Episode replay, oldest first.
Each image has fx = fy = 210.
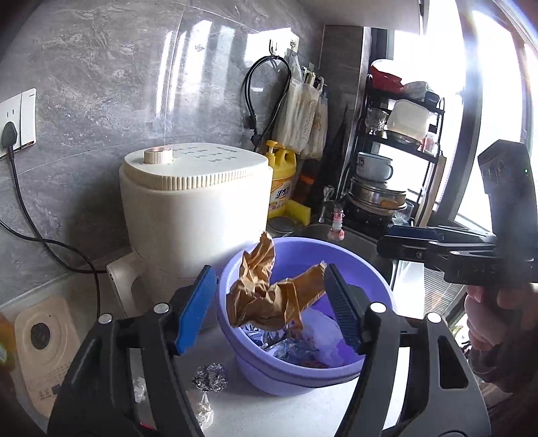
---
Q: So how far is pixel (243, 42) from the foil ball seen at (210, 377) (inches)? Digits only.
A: 25.8
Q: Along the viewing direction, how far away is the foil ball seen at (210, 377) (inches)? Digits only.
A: 7.8
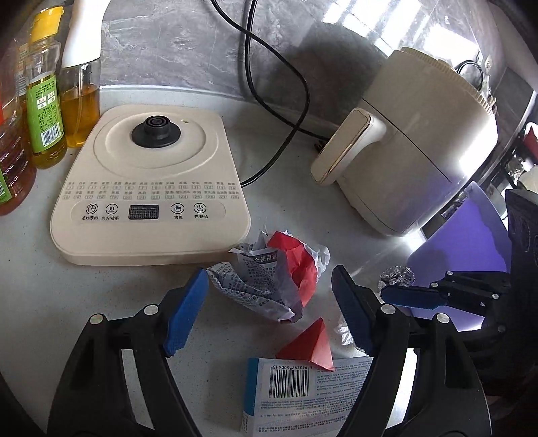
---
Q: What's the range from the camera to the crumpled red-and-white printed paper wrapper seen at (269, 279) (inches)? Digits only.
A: 4.8
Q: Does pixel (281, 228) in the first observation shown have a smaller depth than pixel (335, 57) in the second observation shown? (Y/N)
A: N.
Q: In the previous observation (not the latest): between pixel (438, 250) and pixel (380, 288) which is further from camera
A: pixel (380, 288)
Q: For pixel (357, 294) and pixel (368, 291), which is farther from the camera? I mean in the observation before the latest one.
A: pixel (368, 291)
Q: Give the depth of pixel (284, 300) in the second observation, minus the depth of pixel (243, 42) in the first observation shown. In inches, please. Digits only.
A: -9.9
